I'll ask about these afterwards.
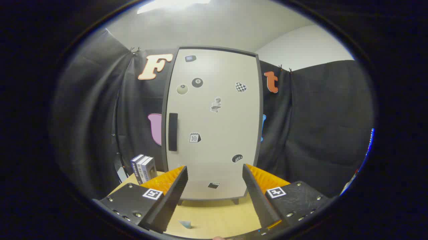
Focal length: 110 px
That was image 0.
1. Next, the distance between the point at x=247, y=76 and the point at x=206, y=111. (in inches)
approx 9.1 in
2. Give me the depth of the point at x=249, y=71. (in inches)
The depth is 15.4 in.
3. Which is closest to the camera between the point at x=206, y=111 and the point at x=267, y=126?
The point at x=206, y=111 is in front.
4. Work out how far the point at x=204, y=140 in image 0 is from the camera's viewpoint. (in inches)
Looks like 15.2 in.
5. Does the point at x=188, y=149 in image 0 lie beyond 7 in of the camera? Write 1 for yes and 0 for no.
1
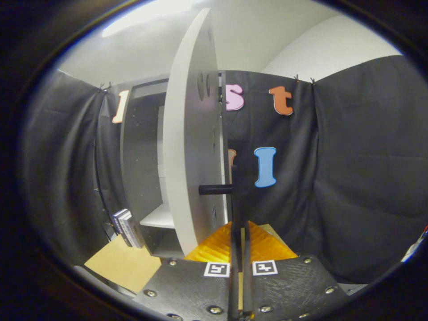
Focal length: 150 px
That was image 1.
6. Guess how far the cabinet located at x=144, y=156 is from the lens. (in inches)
It's 24.5 in away.
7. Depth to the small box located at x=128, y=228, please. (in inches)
Estimated at 25.1 in.
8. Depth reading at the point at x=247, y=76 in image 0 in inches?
Maybe 15.4 in.
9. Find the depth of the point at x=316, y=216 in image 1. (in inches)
Estimated at 36.7 in.
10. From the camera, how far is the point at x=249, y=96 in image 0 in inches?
It's roughly 15.5 in from the lens.
